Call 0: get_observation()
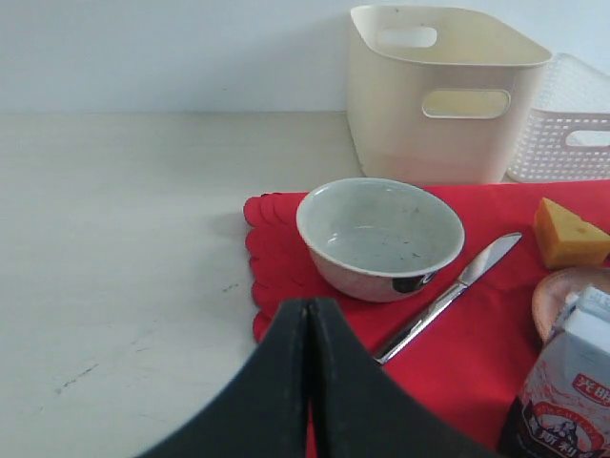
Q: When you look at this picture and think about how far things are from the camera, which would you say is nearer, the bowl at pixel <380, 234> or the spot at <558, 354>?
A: the spot at <558, 354>
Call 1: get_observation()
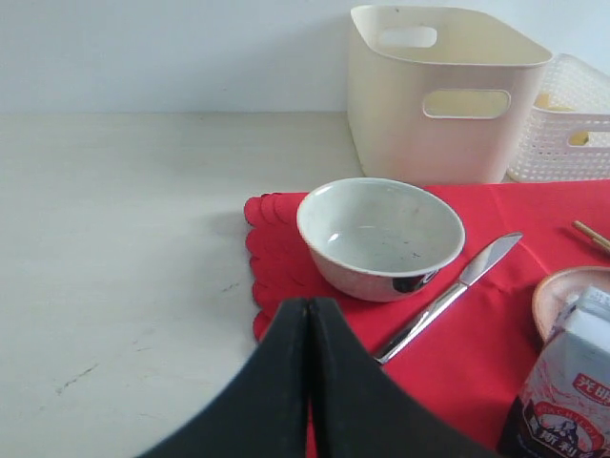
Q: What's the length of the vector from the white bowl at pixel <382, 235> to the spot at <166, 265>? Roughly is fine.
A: approx. 0.18 m
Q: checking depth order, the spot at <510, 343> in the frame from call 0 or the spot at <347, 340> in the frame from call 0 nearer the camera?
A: the spot at <347, 340> in the frame from call 0
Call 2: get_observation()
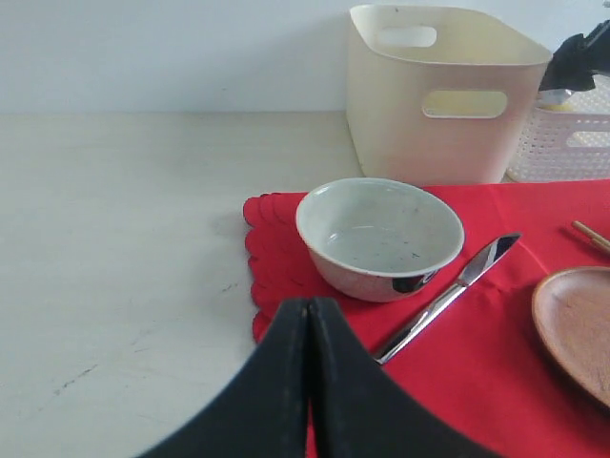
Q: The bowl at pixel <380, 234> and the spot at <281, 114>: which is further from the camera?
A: the spot at <281, 114>
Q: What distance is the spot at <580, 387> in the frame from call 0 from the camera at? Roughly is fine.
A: approx. 0.21 m
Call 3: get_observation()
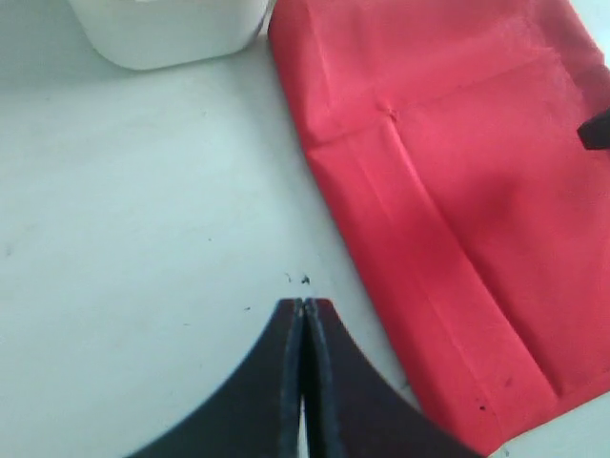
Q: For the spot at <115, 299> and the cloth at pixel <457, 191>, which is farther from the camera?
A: the cloth at pixel <457, 191>
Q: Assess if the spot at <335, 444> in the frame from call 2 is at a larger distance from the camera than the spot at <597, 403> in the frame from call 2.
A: no
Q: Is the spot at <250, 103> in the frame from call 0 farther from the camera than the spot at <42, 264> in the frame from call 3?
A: yes
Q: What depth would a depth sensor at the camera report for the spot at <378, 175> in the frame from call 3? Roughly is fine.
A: approx. 0.41 m
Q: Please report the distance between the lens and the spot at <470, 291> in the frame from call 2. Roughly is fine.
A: approx. 0.36 m
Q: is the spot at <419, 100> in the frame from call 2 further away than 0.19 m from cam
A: yes
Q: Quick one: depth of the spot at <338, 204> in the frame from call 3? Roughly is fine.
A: approx. 0.40 m
